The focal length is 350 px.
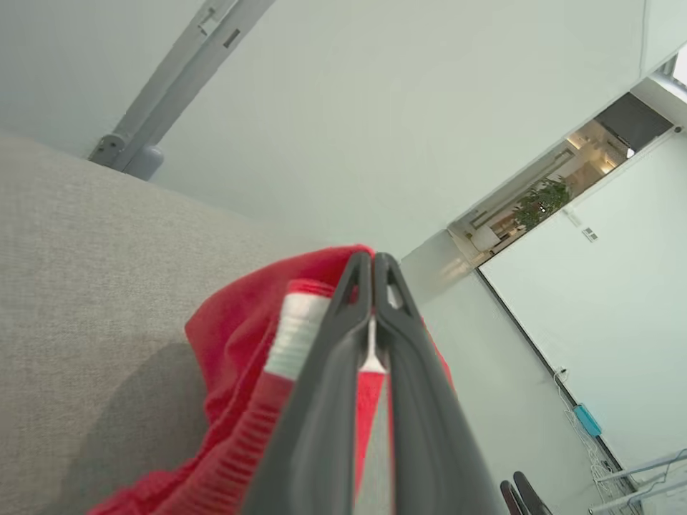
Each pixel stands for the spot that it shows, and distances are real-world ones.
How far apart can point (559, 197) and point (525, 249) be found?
596 mm

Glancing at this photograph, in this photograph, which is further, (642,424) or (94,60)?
(642,424)

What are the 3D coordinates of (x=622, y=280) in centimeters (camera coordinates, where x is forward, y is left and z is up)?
(267.3, -224.9, -18.2)

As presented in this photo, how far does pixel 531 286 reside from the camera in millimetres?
3080

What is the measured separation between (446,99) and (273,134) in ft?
1.429

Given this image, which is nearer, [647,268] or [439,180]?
[439,180]

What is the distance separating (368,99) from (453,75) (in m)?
0.220

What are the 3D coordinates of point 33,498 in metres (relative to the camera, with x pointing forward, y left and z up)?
(0.163, 0.147, -0.115)

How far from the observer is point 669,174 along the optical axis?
2657 mm

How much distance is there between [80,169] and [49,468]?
257 millimetres

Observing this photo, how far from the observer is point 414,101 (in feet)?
2.624

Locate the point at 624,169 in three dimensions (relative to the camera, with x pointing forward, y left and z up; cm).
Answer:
(287.7, -246.6, 77.5)

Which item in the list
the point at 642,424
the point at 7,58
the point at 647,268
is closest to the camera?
the point at 7,58

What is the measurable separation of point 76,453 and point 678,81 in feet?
12.947

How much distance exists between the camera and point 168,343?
26.3 centimetres

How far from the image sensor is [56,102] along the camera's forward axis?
1.656 feet

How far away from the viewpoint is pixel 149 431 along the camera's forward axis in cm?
21.8

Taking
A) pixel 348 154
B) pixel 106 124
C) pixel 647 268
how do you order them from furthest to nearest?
pixel 647 268, pixel 348 154, pixel 106 124

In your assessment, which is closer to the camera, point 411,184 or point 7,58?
point 7,58

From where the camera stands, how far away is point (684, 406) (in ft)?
7.423

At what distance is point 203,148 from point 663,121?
12.499 ft

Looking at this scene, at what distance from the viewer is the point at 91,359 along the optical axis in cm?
21.9

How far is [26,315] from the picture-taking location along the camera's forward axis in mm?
207
